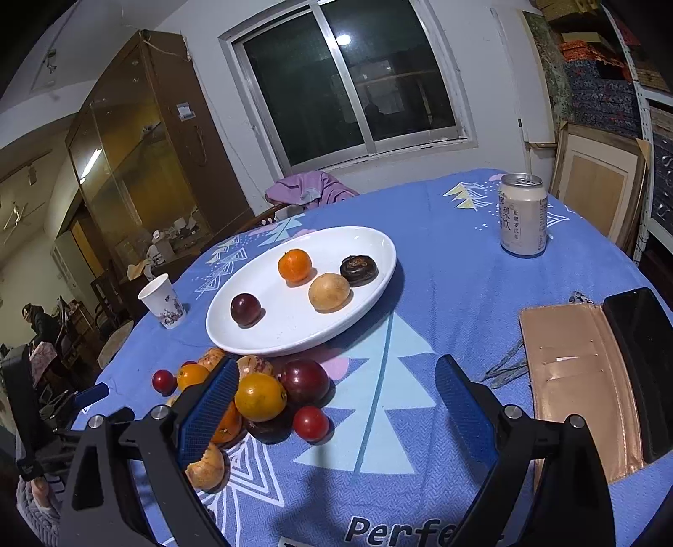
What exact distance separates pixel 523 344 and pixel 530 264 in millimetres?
124

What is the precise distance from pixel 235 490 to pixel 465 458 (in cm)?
17.2

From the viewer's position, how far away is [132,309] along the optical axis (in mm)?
1461

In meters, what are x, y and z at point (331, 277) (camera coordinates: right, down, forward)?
(-0.008, -0.011, 0.280)

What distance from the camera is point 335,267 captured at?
362 millimetres

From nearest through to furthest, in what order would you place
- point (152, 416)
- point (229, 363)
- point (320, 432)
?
point (152, 416)
point (229, 363)
point (320, 432)

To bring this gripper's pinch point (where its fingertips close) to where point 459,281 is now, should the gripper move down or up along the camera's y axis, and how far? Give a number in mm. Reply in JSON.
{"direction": "up", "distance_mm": 43}

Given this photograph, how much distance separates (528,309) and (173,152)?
1.426m

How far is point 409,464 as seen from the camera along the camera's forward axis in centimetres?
13.5

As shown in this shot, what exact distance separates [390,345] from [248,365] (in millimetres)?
126

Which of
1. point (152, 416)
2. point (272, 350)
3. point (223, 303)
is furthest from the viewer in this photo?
point (223, 303)

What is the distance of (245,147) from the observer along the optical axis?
1.308 m

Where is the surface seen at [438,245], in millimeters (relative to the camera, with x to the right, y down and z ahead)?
(138, -58, 338)

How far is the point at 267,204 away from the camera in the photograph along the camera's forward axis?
1.517 metres

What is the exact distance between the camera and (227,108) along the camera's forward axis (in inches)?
45.51

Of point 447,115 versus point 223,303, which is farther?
point 447,115

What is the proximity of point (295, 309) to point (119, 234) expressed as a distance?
1.973 metres

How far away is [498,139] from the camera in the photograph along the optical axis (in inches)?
39.89

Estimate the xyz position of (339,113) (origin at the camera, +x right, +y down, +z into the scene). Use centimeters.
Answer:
(0.7, -99.8, 124.8)

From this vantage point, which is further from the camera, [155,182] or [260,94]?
[260,94]

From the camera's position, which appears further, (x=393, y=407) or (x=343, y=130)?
(x=343, y=130)

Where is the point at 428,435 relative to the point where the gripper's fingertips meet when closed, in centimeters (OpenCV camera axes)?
(6.0, 6.4, 1.9)

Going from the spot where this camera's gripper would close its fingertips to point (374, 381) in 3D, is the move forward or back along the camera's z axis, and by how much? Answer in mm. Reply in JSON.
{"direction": "forward", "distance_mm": 74}

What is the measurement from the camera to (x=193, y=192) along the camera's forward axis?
1087mm

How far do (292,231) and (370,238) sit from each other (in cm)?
26.6

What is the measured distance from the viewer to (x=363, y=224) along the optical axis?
47.4 centimetres

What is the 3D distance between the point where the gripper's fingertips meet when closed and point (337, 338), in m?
0.129
